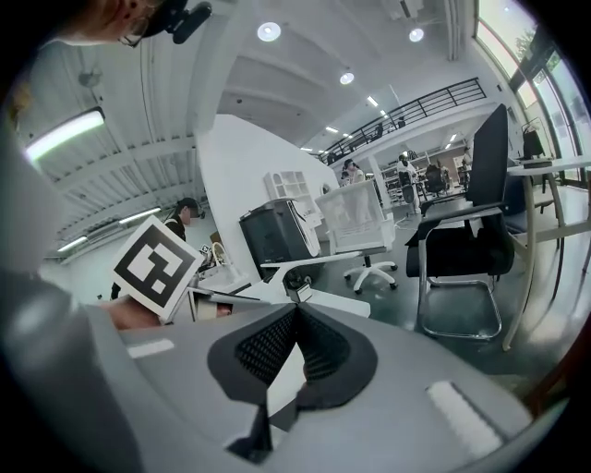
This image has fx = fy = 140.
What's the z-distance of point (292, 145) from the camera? Maybe 3.46 m.
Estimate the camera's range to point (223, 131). Estimated at 2.27 m.
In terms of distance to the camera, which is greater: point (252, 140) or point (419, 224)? I'd go with point (252, 140).
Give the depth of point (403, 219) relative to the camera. Close to 2.62 m.
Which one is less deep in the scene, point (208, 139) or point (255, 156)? Point (208, 139) is closer to the camera.
